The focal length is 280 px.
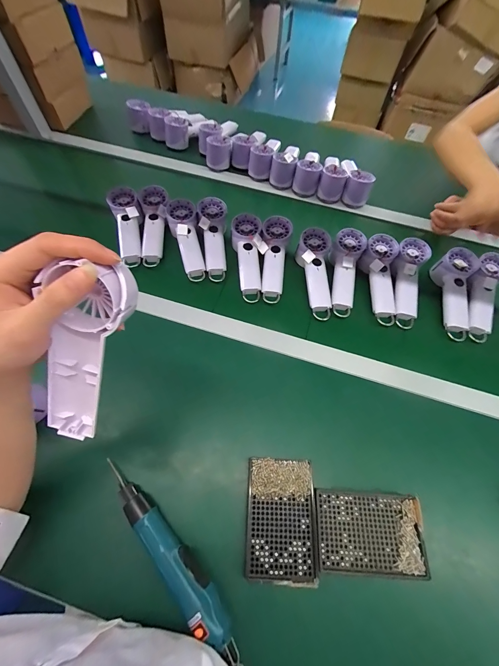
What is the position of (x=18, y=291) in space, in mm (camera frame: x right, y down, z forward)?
(-166, -30, 197)

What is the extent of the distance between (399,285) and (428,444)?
0.299 meters

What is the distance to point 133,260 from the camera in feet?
1.924

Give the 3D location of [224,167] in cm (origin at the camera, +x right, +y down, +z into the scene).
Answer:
(-6.8, -45.7, 76.2)

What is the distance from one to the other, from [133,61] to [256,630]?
8.453 ft

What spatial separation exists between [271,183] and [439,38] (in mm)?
2056

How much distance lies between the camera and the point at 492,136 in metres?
0.806

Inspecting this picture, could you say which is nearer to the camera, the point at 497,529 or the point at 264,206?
the point at 497,529

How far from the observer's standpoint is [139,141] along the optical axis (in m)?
0.825

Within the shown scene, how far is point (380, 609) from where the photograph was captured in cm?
51.8

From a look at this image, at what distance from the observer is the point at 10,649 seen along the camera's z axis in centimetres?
21.0

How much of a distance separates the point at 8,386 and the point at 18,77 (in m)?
1.480

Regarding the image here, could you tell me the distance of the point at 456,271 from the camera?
56.5cm

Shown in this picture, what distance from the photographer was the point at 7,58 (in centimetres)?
102.4

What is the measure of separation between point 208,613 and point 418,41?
284.5 cm

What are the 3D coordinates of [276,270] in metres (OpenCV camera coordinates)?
(0.055, -0.129, 0.564)

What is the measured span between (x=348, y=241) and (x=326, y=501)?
19.09 inches

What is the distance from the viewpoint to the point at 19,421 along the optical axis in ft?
0.885

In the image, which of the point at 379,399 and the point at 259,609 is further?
the point at 259,609

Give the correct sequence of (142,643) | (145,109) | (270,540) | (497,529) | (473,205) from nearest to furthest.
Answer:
(142,643) → (270,540) → (497,529) → (473,205) → (145,109)

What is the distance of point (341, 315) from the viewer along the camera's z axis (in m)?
0.541

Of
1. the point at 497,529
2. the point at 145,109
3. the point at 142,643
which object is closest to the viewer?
the point at 142,643

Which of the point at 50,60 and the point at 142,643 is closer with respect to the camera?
the point at 142,643
